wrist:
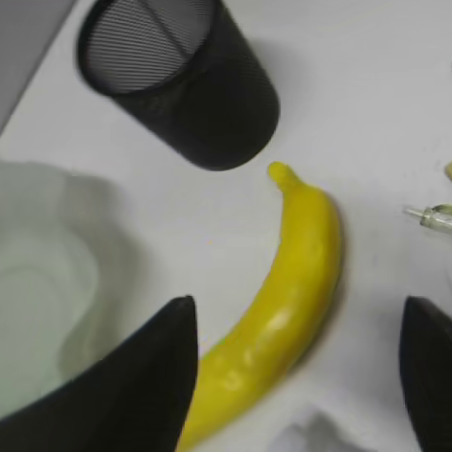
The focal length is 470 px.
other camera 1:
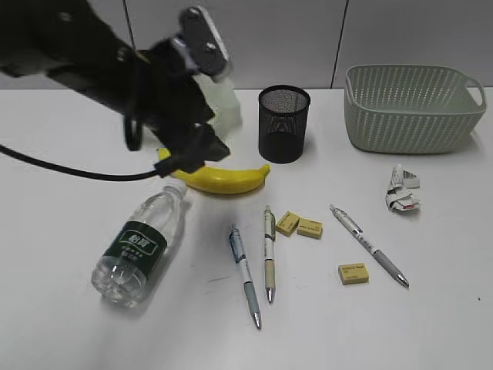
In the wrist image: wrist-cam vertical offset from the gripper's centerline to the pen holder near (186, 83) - up by 1.9 inches
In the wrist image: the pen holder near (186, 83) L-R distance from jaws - left by 2.1 inches
